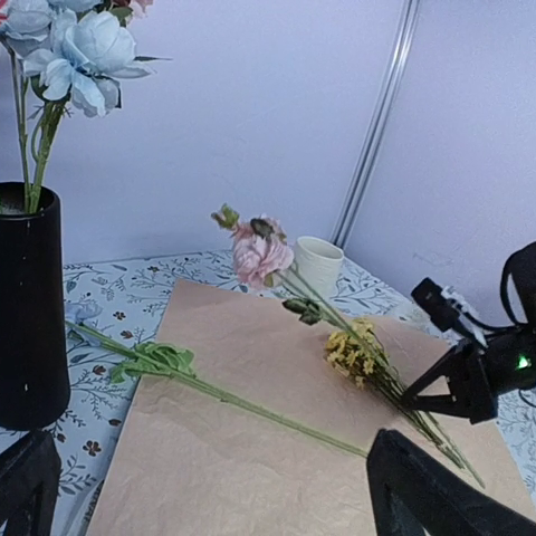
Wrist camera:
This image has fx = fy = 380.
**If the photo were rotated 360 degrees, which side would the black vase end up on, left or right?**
left

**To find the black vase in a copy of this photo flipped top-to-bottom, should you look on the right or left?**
left

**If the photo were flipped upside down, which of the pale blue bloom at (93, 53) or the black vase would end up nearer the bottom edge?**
the pale blue bloom

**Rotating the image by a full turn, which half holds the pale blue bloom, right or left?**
left

